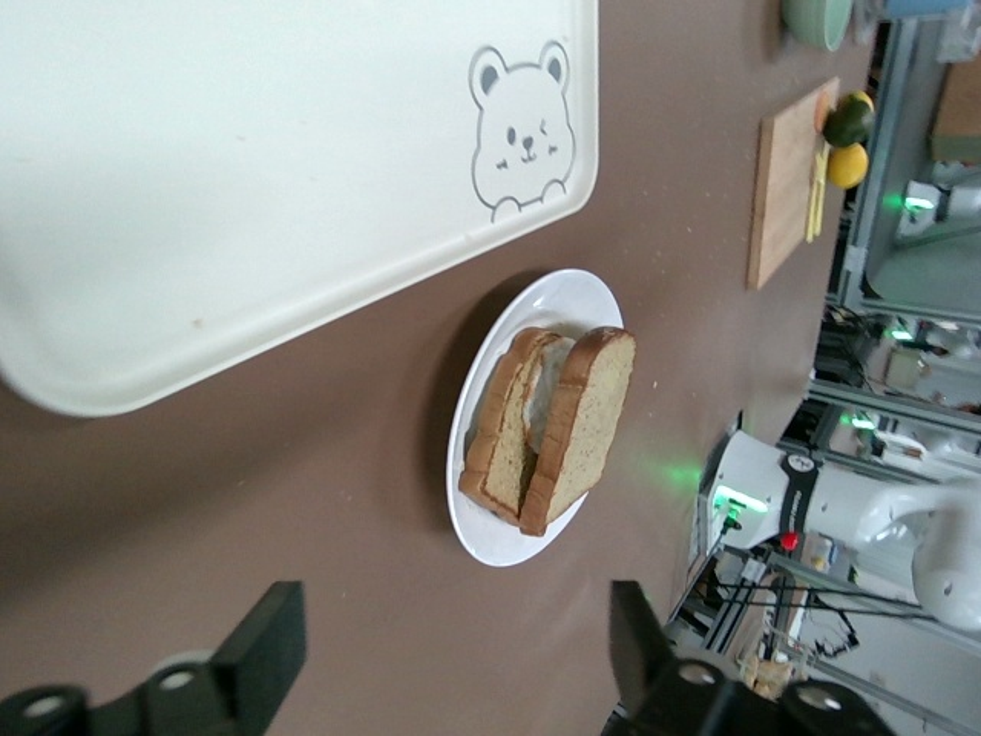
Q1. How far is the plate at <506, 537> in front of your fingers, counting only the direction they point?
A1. 27.6 centimeters.

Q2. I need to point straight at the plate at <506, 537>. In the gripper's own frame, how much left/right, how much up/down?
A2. 1.8 centimeters right / 8.4 centimeters down.

